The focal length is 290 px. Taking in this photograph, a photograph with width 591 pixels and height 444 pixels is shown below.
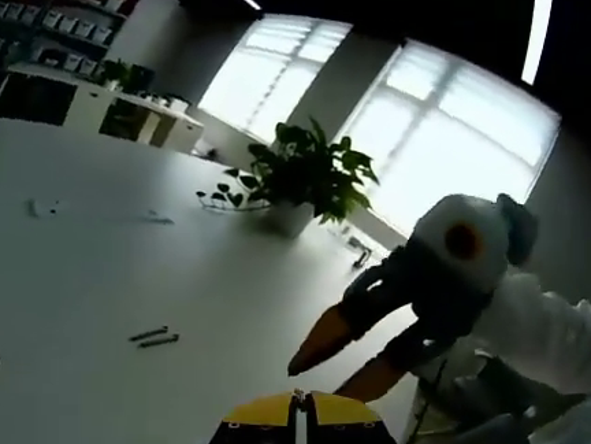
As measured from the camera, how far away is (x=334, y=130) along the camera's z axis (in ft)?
9.123

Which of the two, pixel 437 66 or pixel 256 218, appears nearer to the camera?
pixel 256 218

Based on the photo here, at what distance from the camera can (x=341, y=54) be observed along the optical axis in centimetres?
285.1

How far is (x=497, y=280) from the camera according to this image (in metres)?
0.163

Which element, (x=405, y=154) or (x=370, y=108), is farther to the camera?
(x=370, y=108)

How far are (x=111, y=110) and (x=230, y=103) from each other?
182.8 centimetres

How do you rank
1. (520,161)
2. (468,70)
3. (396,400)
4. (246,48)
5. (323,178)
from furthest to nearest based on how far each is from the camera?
(246,48)
(468,70)
(520,161)
(323,178)
(396,400)

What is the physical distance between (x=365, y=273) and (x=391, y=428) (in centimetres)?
29.6

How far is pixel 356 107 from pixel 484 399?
2.689 m

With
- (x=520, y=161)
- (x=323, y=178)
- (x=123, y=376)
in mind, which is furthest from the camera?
(x=520, y=161)

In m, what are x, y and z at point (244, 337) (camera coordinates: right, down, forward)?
(-0.071, 0.156, 0.368)

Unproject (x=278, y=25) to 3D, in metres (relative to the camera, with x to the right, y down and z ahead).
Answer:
(-0.245, -2.917, 3.554)

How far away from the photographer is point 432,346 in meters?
0.161

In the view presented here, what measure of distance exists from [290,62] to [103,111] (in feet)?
7.446

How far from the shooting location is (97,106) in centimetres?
215.8

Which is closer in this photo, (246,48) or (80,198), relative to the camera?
(80,198)

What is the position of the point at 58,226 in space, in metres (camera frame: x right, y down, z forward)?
(-0.357, -0.010, 0.331)

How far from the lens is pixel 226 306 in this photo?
0.411 m

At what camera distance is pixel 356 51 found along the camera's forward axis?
9.078 ft

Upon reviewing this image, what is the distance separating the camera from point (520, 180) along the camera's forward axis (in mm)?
1946

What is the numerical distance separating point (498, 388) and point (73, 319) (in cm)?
226.9

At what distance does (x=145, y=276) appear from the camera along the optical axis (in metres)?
0.367

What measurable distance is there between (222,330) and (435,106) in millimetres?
2793
